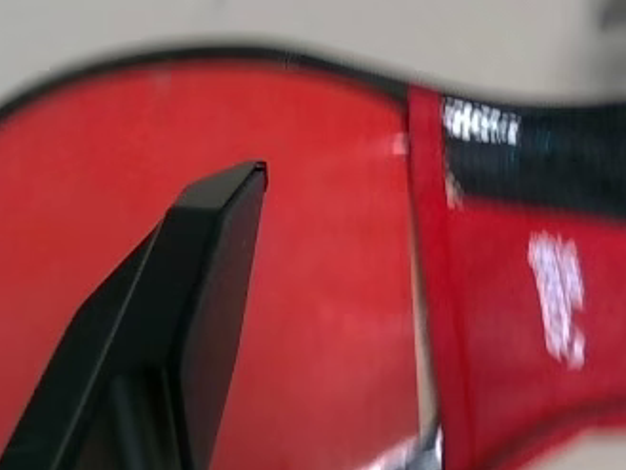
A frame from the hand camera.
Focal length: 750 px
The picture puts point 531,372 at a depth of 217 mm.
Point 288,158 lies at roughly 258 mm from the camera.
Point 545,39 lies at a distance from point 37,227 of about 209 mm.
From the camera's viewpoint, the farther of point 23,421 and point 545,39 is point 545,39.
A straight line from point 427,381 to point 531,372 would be 31 mm long.
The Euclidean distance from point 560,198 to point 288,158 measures 94 mm.
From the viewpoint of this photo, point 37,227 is 247 mm away.
